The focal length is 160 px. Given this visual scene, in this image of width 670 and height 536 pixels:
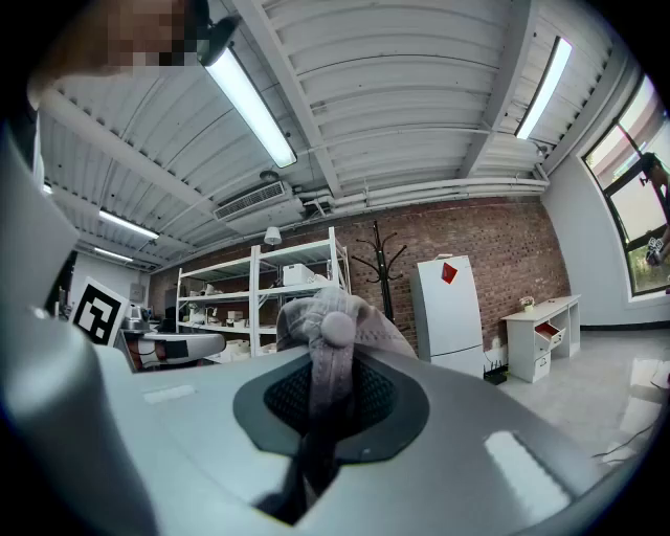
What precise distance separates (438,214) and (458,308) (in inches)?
56.06

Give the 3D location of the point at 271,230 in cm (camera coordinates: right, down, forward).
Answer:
(-80.2, -43.7, 185.0)

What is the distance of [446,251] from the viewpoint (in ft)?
6.00

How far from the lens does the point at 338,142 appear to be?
1.27 m

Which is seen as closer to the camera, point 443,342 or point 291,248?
point 443,342

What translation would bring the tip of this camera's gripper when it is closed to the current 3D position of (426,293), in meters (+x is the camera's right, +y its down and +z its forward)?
(0.793, 0.188, 1.158)

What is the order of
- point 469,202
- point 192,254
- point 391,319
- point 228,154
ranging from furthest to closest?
point 192,254, point 469,202, point 228,154, point 391,319

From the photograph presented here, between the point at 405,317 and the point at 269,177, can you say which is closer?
the point at 269,177

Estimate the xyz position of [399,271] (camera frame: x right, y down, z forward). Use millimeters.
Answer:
(802, 71, 1942)

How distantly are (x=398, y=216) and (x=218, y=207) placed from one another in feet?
9.35

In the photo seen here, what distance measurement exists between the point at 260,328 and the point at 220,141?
206.7cm

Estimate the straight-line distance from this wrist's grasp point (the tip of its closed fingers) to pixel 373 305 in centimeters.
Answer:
194.5

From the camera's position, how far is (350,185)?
2.18 metres

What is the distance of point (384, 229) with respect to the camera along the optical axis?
6.963ft

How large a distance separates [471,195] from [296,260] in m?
2.68

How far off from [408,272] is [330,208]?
1361mm

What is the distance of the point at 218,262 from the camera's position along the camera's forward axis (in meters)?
2.86

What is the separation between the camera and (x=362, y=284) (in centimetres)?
204.0

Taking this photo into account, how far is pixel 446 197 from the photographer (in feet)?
6.04

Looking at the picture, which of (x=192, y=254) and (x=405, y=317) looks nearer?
(x=405, y=317)

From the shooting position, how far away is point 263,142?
1021mm

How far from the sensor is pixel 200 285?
2.75m

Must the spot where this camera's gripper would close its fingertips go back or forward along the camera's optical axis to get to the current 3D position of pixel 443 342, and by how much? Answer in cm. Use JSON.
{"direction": "forward", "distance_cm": 101.9}

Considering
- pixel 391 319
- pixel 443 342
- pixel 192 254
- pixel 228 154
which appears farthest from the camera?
pixel 192 254

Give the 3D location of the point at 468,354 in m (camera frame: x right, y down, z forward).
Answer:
(1.146, 0.768, 1.032)

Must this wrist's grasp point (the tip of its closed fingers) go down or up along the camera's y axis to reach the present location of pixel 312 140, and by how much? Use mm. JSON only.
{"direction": "up", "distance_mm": 1226}

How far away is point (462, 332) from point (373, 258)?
1333 mm
